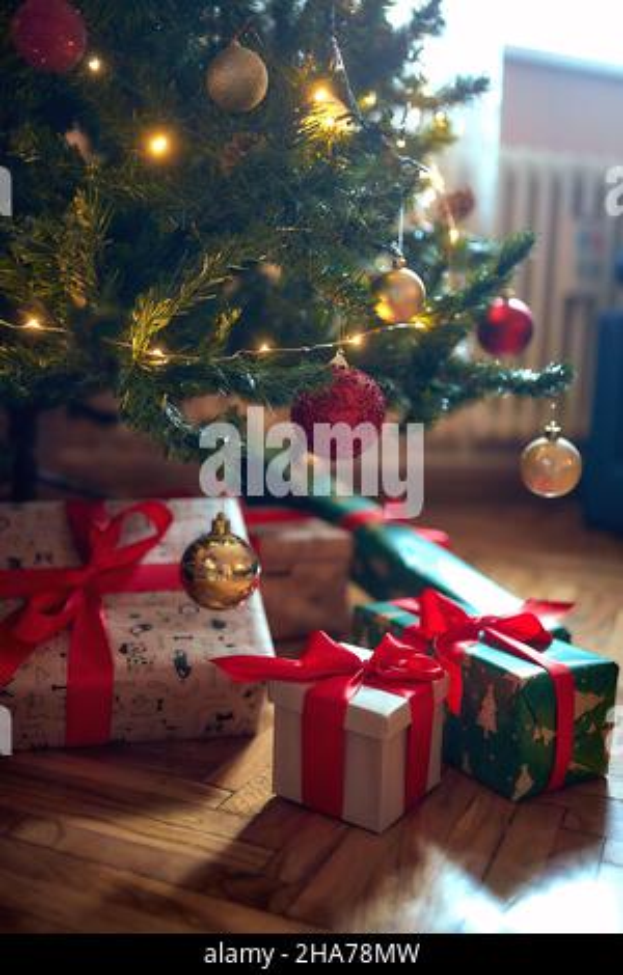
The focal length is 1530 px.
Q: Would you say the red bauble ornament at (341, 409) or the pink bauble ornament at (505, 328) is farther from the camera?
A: the pink bauble ornament
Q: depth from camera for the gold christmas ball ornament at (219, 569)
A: 1.26 m
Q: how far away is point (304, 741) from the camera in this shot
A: 1.19 m
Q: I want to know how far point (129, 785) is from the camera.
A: 1.23 m
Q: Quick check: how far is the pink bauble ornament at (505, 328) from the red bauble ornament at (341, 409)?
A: 0.29 m
